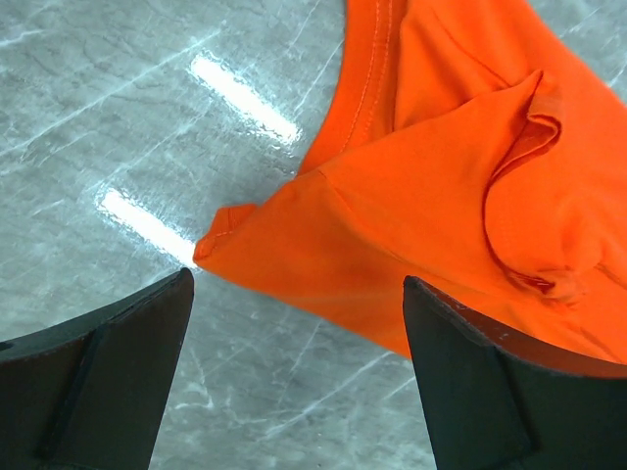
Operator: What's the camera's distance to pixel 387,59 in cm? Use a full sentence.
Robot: Measured from the camera, pixel 387,59 is 22.5 centimetres away.
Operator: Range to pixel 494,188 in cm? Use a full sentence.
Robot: The distance from the camera to pixel 494,188 is 23.7 centimetres.
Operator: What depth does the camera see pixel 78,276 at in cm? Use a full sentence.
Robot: The range from the camera to pixel 78,276 is 22.7 centimetres.
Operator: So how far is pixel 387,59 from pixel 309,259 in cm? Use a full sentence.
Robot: The distance of pixel 387,59 from pixel 309,259 is about 12.7 centimetres.
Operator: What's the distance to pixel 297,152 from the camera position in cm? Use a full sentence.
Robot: The depth at pixel 297,152 is 23.3 centimetres.
